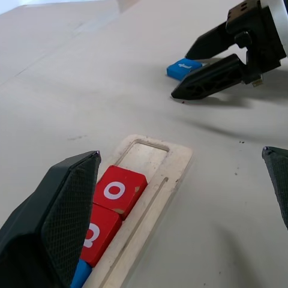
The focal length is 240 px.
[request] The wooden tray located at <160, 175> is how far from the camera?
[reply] 17.2 cm
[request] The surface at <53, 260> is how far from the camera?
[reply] 6.3 cm
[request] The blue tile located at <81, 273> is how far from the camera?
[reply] 12.7 cm
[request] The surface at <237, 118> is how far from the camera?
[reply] 20.4 cm
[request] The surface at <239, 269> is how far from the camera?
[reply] 12.0 cm
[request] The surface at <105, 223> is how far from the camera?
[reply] 14.5 cm
